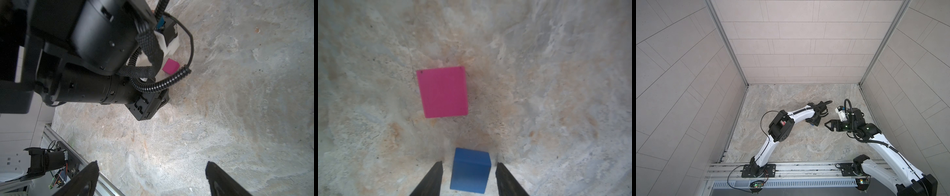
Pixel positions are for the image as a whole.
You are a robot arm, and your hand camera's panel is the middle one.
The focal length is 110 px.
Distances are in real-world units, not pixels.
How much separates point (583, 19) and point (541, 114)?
64 millimetres

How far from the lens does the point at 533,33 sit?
7.4 cm

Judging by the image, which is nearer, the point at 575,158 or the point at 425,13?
the point at 425,13

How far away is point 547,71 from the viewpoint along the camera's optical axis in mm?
80

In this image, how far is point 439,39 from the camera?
0.248 ft

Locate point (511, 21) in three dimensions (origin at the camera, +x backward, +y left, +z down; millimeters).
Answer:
(-72, -27, -50)

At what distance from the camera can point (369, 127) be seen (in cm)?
9.4

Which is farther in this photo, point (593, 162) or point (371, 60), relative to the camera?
point (593, 162)

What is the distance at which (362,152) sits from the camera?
0.101 m

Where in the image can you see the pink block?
(443, 92)

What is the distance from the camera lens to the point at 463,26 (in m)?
0.073

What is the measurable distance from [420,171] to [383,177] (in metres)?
0.039

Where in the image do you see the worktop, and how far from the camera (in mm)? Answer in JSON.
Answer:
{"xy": [539, 84], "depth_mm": 83}

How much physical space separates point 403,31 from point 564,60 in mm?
113

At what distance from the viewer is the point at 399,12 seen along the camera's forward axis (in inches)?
2.82

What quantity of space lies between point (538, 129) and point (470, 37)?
0.284 feet

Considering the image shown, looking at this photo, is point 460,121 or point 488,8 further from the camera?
point 460,121

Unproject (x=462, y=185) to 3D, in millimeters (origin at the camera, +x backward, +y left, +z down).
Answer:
(-89, 7, 62)

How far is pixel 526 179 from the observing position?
0.107 metres
